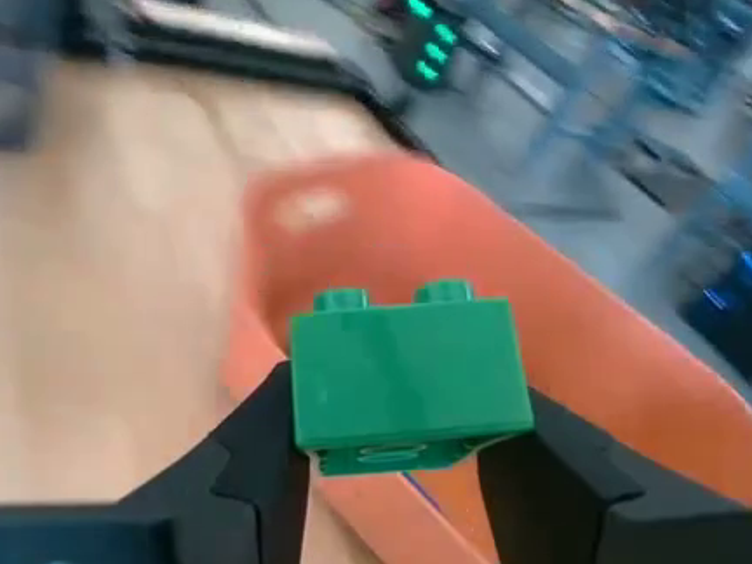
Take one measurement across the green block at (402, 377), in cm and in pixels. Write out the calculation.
Real size: about 3.2 cm
Endpoints: (291, 388), (522, 366)
Size in the image = sqrt((522 - 291)^2 + (388 - 366)^2) = 232 px
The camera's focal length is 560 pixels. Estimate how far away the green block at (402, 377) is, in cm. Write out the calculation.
Depth = focal length * real size / size in the image = 560 * 3.2 / 232 = 7.7 cm
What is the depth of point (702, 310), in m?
2.639
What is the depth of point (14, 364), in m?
0.300
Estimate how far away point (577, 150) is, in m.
3.357
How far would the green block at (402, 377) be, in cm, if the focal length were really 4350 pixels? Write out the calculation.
Depth = focal length * real size / size in the image = 4350 * 3.2 / 232 = 60.0 cm
